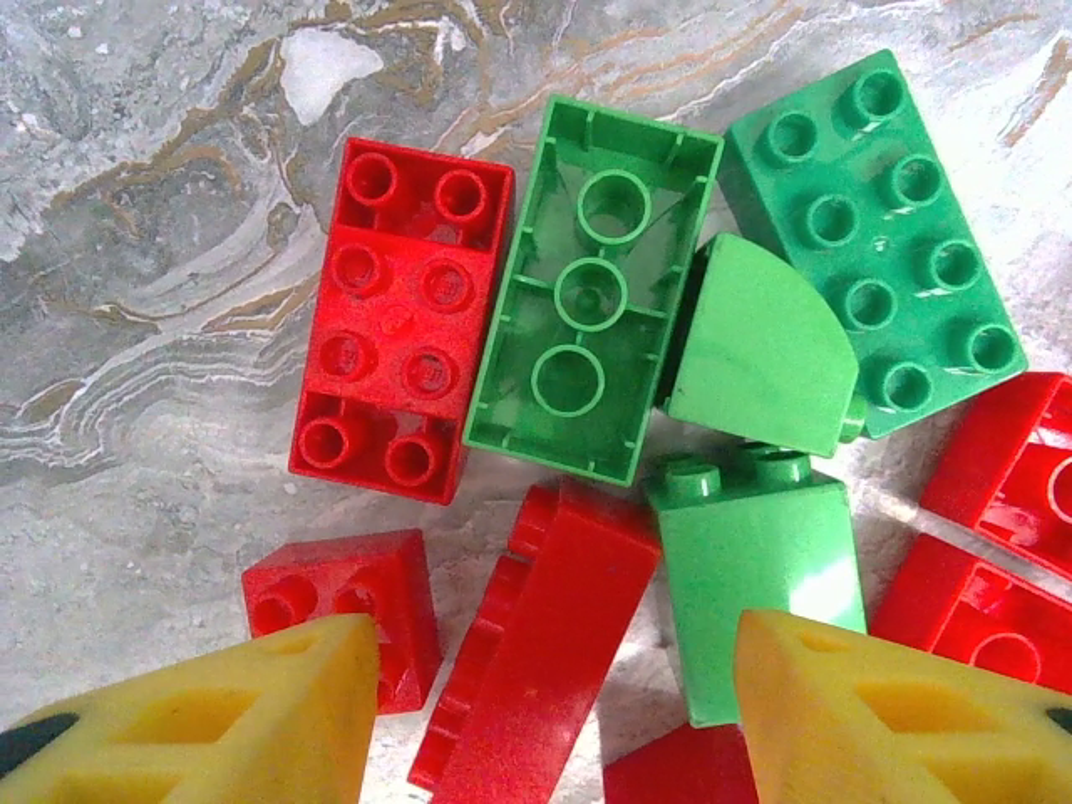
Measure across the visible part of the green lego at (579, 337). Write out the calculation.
True size ≈ 6.3 cm
Edges: (546, 462), (638, 117)
Size in pixels = √((638 − 546)² + (462 − 117)²) = 357 px
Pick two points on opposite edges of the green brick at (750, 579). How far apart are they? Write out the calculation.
True size ≈ 3.1 cm
Edges: (671, 595), (855, 560)
Size in pixels = √((855 − 671)² + (595 − 560)²) = 187 px
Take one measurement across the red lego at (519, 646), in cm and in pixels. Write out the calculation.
True size ≈ 2.5 cm
Edges: (471, 625), (602, 683)
Size in pixels = √((602 − 471)² + (683 − 625)²) = 143 px
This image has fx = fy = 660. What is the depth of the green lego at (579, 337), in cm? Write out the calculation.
Distance = focal length × true size ÷ size in pixels = 660 × 6.3 ÷ 357 = 11.6 cm
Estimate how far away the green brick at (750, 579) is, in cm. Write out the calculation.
Distance = focal length × true size ÷ size in pixels = 660 × 3.1 ÷ 187 = 10.9 cm
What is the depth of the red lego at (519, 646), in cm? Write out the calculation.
Distance = focal length × true size ÷ size in pixels = 660 × 2.5 ÷ 143 = 11.5 cm
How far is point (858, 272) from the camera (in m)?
0.117
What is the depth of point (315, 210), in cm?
13.9
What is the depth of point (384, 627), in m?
0.124
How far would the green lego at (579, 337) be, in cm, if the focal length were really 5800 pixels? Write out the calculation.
Distance = focal length × true size ÷ size in pixels = 5800 × 6.3 ÷ 357 = 102.4 cm
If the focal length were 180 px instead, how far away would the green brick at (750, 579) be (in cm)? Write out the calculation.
Distance = focal length × true size ÷ size in pixels = 180 × 3.1 ÷ 187 = 3.0 cm
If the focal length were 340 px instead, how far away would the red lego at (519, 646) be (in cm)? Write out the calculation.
Distance = focal length × true size ÷ size in pixels = 340 × 2.5 ÷ 143 = 5.9 cm
